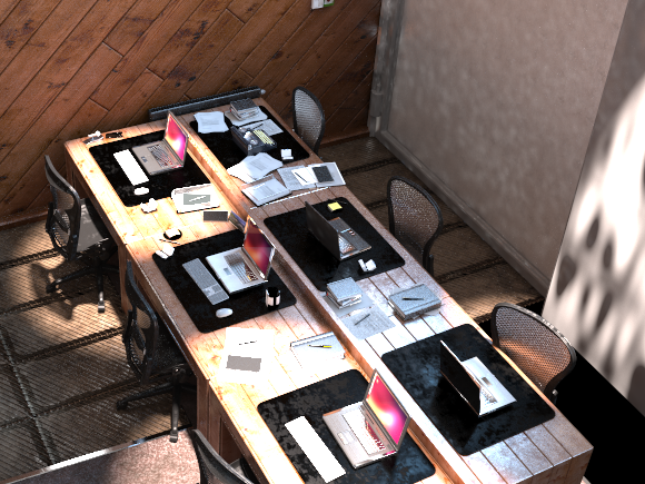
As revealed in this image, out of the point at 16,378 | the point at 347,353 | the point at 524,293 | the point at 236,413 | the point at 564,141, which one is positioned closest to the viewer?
the point at 236,413

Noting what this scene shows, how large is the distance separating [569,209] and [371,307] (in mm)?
1843

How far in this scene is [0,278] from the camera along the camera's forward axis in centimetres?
742

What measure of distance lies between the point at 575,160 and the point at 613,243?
0.83m

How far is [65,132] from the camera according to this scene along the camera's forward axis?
768 cm

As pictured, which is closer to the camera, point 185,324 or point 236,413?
point 236,413

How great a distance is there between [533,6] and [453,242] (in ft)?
6.87

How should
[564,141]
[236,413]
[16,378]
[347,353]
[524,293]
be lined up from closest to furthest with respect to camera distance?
[236,413] → [347,353] → [16,378] → [564,141] → [524,293]

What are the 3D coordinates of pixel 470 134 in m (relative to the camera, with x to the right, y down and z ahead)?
(1.21, -0.88, 8.08)

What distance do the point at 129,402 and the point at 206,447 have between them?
5.56ft

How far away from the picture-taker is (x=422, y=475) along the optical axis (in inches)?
212

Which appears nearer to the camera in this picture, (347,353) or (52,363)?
(347,353)

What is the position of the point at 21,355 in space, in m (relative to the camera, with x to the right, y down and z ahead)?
(-2.09, 0.79, 6.83)

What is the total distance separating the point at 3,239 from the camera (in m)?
7.77

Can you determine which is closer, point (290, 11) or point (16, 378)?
point (16, 378)

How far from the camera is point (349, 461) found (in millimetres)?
5418

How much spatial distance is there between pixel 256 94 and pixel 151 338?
3002 mm

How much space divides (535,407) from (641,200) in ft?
4.76

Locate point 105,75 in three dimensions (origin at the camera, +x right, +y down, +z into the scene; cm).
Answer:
(-169, -130, 755)

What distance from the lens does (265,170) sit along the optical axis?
7.46 meters

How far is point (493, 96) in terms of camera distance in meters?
7.69

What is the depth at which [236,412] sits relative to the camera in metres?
5.63

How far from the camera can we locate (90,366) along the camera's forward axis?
6808 mm
